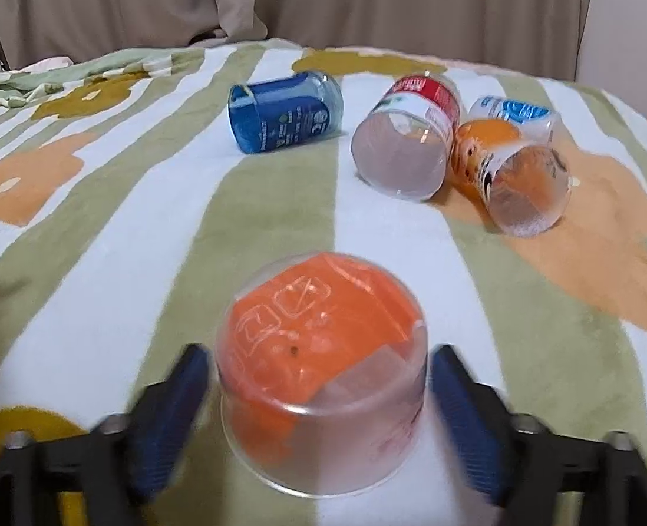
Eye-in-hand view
- the orange cup located at x=323, y=386 depth: 0.075 m
- measured depth of the red cup located at x=405, y=144: 0.201 m
- blue cup position in the image: x=284, y=119
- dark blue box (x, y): not in view
- distance between pixel x=389, y=211 and pixel x=542, y=102: 0.303 m
- pixel x=151, y=79 camera depth: 0.568 m
